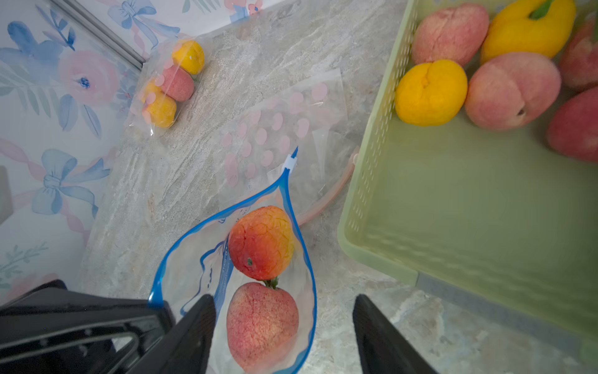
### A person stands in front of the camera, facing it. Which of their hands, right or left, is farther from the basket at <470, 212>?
right

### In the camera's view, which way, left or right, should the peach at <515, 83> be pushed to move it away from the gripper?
right

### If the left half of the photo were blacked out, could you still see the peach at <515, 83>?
yes

